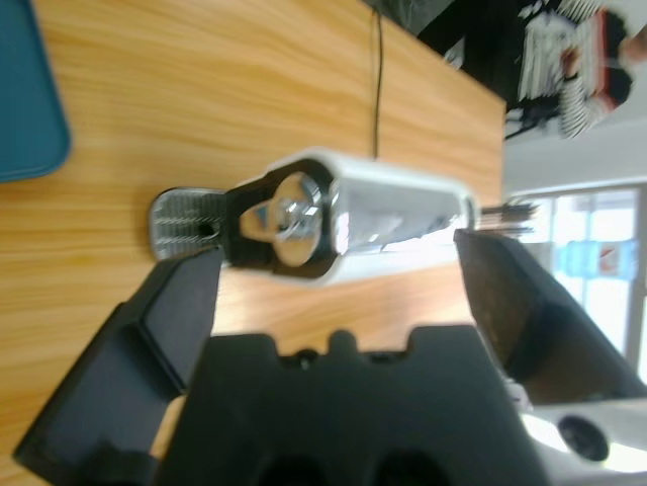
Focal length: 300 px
[request] Please tell me the depth of the spot at pixel (24, 257) as seen from the camera. (in centimetres)
[reply] 24.4 centimetres.
[request] ok so the spot at pixel (617, 314) and the spot at pixel (586, 381), which one is further away from the camera in this shot
[reply] The spot at pixel (617, 314).
[request] Pick the farther one: the spot at pixel (52, 105) or the spot at pixel (90, 462).
[reply] The spot at pixel (52, 105).
